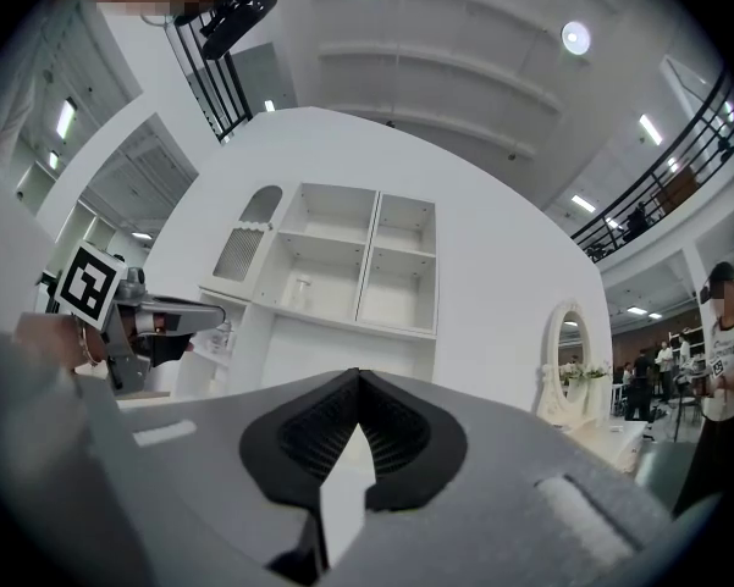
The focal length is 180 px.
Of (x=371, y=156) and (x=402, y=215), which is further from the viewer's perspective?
(x=371, y=156)

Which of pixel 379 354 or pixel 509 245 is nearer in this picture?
pixel 379 354

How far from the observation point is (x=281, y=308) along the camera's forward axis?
609 mm

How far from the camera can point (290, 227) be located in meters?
0.796

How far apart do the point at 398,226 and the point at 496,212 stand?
0.774m

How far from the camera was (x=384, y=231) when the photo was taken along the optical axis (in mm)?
989

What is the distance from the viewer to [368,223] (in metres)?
0.986

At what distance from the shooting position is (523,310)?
889 millimetres

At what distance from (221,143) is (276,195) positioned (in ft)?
5.569

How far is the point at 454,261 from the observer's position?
94.7 centimetres

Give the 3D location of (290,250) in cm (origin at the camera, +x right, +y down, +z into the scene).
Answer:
(-37.5, -20.7, 84.0)

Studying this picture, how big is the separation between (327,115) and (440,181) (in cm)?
143.9

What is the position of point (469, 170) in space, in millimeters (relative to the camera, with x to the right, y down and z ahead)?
(853, -995, 1222)

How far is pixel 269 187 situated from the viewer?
0.767 m

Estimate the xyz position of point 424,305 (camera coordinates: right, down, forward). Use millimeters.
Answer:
(238, 52, 751)

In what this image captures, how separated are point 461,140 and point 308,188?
450.4 centimetres

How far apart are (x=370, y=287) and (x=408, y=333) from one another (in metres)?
0.354

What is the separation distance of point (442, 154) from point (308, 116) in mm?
1452

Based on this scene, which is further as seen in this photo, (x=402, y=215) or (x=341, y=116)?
(x=341, y=116)

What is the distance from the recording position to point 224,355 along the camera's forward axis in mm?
608

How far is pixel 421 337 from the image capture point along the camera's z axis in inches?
24.13

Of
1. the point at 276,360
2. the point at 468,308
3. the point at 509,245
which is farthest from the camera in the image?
the point at 509,245

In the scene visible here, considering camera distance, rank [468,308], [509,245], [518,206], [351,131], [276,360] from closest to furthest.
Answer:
1. [276,360]
2. [468,308]
3. [509,245]
4. [518,206]
5. [351,131]
